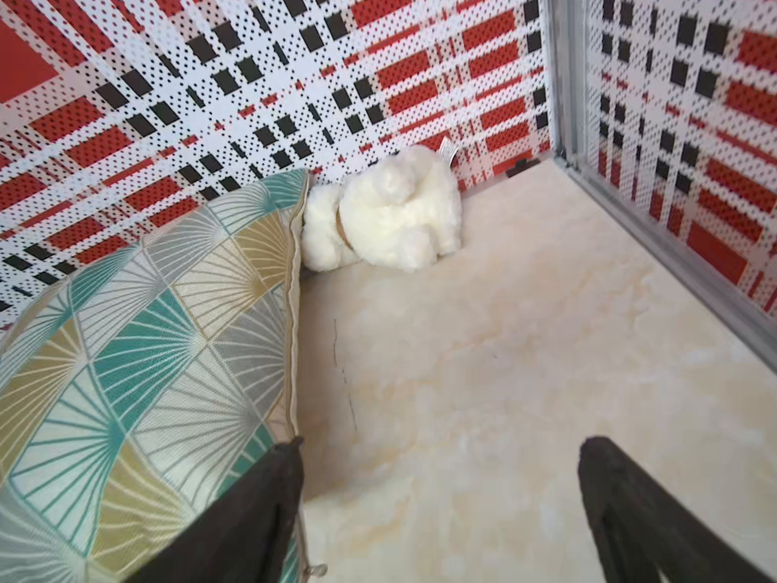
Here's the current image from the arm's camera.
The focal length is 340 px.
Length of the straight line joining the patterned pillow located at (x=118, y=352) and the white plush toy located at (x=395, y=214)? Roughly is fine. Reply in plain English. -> The real-world distance between the patterned pillow and the white plush toy is approximately 0.27m.
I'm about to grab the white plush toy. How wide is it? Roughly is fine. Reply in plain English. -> The white plush toy is approximately 0.12m in width.
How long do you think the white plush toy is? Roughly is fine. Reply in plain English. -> In real life, the white plush toy is about 0.20m long.
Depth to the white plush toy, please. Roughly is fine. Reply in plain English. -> The camera is separated from the white plush toy by 0.40m.
